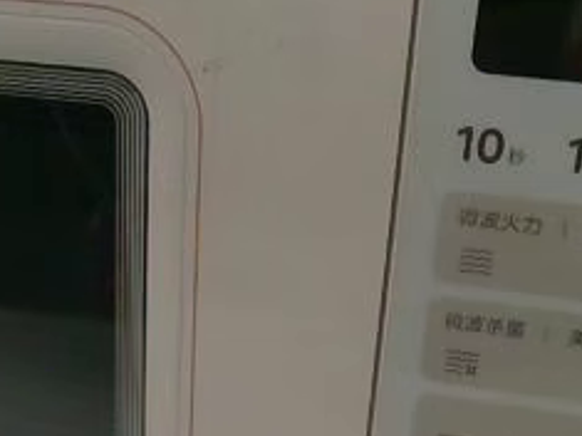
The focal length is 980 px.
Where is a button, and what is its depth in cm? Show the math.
Position in the image: (499, 244)
Opposite edges: (559, 295), (571, 207)
Size in pixels = √((571 - 559)² + (295 - 207)²) = 89 px
True size ≈ 2.1 cm
Depth = focal length · true size / size in pixels = 980 · 2.1 / 89 = 23.1 cm
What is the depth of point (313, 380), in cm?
25.5
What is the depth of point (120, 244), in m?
0.259
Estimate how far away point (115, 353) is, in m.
0.272
